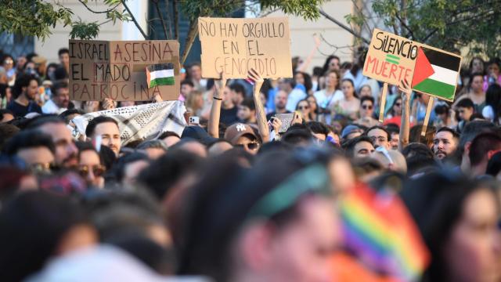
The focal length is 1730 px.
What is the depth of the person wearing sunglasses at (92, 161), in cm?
1008.5
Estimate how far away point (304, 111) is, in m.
22.829
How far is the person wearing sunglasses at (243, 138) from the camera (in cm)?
1446.6
